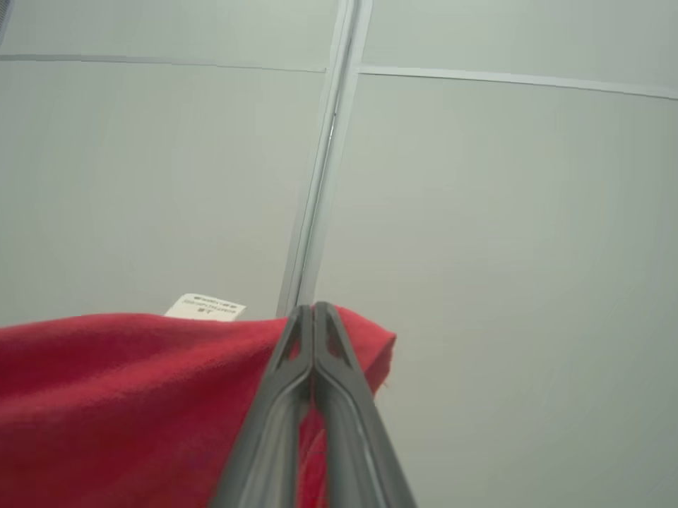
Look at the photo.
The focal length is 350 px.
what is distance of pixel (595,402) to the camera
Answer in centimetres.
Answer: 61.7
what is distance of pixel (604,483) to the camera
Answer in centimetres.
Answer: 58.8
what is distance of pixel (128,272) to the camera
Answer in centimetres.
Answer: 75.7
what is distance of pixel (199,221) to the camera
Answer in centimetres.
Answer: 75.6
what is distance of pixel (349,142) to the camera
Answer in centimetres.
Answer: 74.2
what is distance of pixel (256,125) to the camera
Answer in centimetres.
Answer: 76.9
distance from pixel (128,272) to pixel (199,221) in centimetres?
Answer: 20.8
